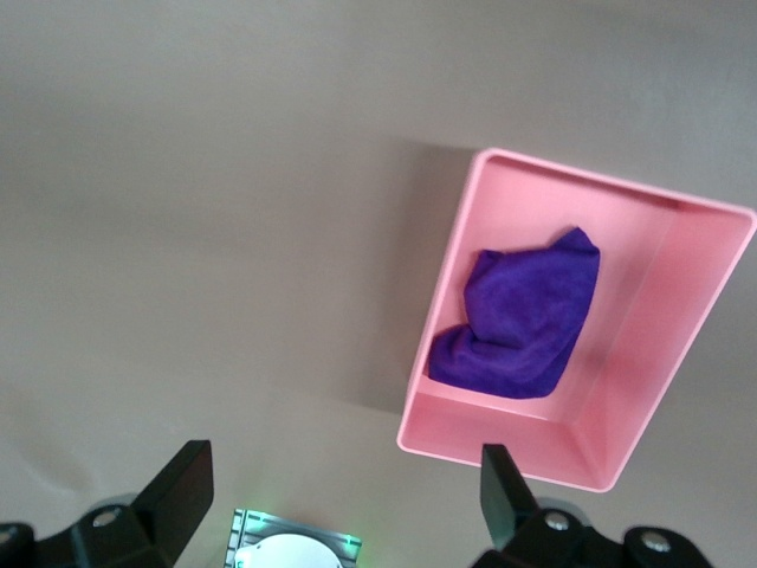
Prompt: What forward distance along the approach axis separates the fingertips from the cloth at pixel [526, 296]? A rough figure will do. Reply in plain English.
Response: Around 33 centimeters to go.

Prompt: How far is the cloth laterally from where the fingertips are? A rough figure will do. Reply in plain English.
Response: Best guess: 17 centimeters right.

